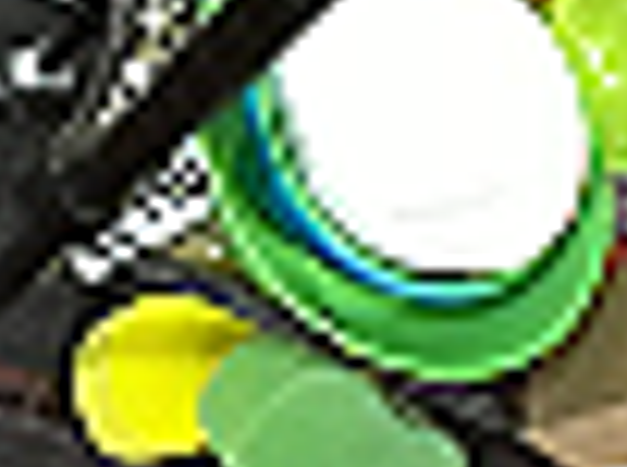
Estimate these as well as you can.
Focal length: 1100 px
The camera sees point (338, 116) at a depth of 44.0 centimeters.
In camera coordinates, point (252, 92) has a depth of 42.8 centimeters.
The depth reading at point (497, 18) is 49.4 centimeters.
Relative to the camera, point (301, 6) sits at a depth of 31.4 centimeters.
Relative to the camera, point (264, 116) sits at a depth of 42.1 centimeters.
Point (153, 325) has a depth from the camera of 79.6 centimeters.
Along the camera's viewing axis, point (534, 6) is 57.1 centimeters out.
